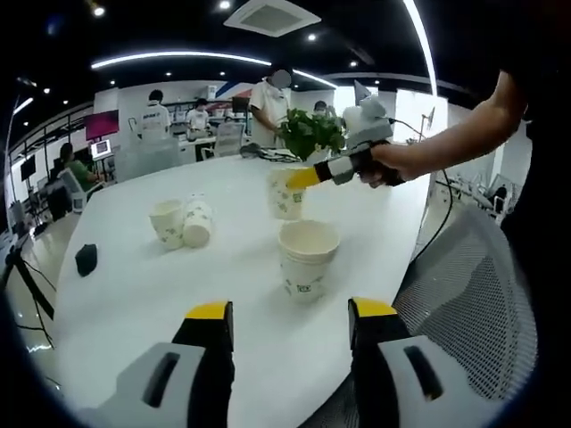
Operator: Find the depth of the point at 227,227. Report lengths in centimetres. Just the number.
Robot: 41.1
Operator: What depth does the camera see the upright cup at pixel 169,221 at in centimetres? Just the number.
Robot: 29.6
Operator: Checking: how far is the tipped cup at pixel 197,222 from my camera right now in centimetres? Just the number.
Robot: 32.2
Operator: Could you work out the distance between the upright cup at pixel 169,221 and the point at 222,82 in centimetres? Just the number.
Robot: 606.6
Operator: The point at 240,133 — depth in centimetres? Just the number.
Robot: 239.4
